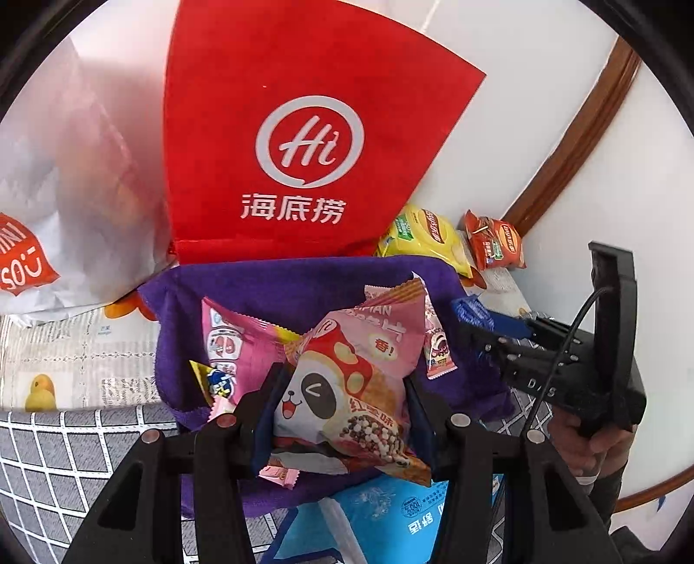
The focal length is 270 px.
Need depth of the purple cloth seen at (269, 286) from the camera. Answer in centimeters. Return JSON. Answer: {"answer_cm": 26.1}
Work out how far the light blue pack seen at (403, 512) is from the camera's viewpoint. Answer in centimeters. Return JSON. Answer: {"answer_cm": 13.8}
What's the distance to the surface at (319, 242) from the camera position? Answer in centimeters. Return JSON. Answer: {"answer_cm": 27.1}
